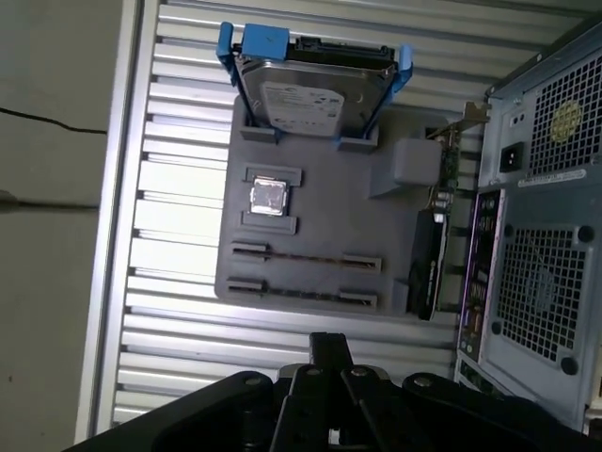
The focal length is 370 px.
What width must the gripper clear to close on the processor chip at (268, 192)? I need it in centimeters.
Approximately 3.5 cm
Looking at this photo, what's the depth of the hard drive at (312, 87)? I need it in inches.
Approximately 9.8 in
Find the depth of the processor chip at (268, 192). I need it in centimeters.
Approximately 35.9 cm
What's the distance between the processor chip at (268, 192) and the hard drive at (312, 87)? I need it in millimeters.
Approximately 130 mm
